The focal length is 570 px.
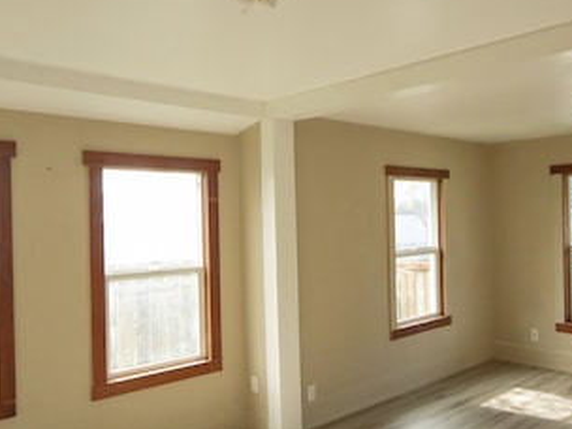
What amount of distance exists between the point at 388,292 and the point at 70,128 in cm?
277

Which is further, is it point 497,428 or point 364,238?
point 364,238

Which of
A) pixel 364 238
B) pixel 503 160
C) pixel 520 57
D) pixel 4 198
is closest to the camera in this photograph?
pixel 520 57

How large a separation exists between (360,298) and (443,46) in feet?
8.09

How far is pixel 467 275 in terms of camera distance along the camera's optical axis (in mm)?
5592

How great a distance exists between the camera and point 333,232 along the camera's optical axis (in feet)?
14.7

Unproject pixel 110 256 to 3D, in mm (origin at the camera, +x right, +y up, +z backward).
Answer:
(-1085, -271, -3761)

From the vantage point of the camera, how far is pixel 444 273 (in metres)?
5.35

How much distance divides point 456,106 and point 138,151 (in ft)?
7.21

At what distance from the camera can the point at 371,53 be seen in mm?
2834

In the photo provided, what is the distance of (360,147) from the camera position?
4.68 meters

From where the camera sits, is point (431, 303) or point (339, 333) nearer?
point (339, 333)

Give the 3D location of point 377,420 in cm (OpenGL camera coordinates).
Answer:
(72, -159, -429)

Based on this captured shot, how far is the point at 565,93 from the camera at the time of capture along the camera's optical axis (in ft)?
11.8

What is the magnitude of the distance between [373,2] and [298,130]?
2.14 m

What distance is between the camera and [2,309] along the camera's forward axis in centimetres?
331

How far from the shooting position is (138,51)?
282cm

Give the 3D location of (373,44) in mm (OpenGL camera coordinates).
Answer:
(428, 810, -2679)

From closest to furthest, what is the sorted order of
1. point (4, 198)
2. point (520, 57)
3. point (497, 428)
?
point (520, 57), point (4, 198), point (497, 428)

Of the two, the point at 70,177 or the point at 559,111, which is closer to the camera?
the point at 70,177

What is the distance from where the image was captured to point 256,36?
2574mm

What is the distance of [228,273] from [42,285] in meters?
1.23

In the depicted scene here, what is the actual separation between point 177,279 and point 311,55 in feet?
6.29
